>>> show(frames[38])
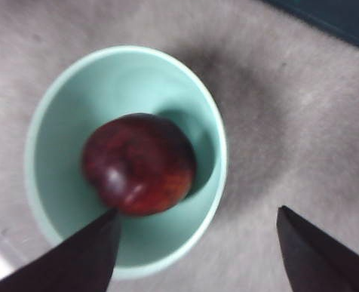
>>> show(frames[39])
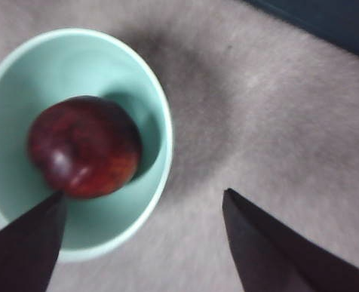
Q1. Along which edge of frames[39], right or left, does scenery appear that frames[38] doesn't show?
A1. right

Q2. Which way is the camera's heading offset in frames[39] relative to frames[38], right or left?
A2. right

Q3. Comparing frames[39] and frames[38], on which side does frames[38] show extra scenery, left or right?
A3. left

